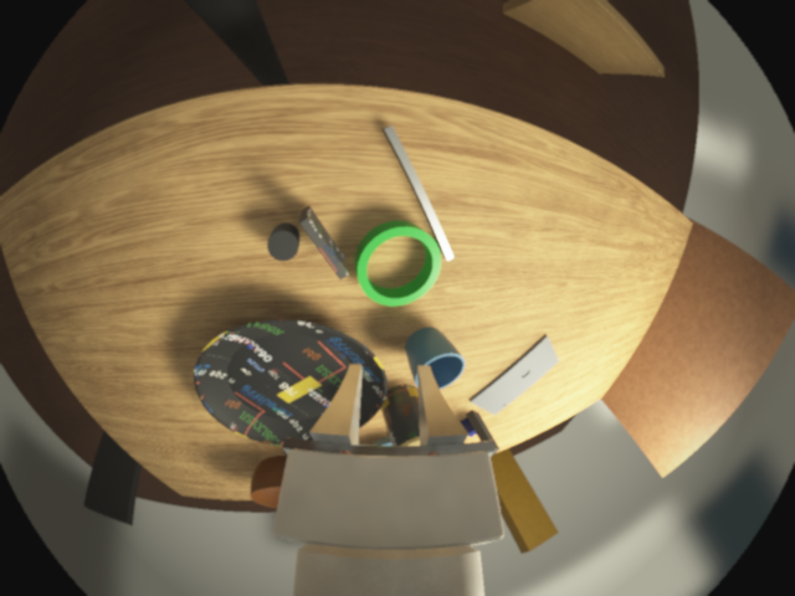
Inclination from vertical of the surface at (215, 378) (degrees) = 58
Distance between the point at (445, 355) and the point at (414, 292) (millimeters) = 90
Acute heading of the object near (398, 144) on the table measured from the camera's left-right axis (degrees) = 63
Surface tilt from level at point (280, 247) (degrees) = 0
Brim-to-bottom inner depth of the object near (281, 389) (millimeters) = 30
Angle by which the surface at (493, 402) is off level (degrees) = 0
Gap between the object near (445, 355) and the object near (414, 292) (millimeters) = 66
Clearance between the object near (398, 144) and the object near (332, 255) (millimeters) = 100
